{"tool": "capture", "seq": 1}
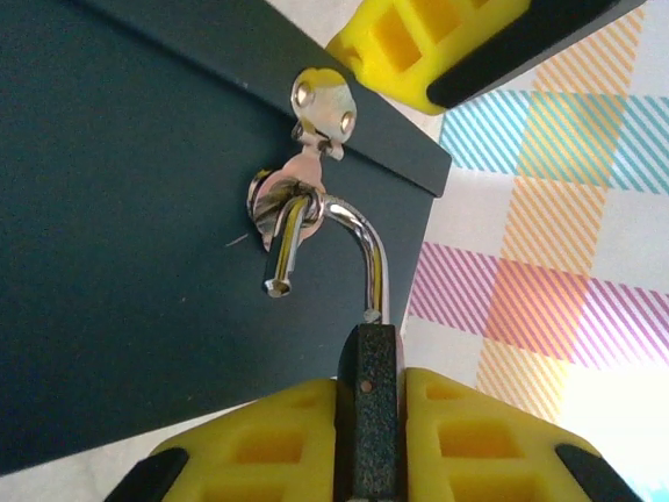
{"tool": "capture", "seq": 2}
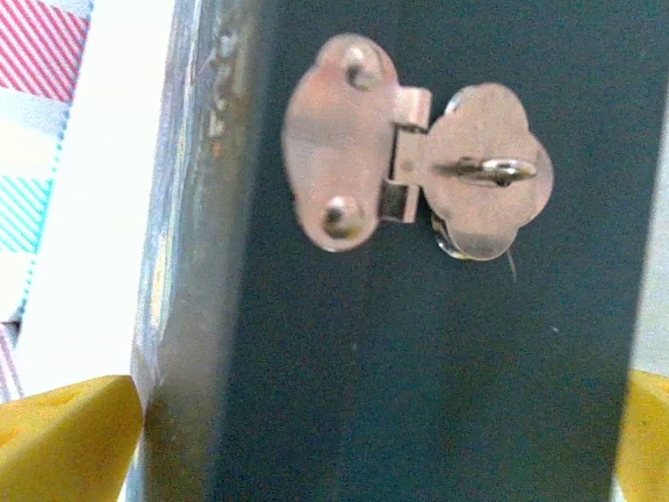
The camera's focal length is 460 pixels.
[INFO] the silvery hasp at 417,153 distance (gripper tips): 0.055 m
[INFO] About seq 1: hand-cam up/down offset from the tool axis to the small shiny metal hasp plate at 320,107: 0.054 m up
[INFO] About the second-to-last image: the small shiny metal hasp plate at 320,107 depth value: 0.088 m
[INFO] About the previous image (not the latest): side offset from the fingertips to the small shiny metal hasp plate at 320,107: 0.009 m to the left
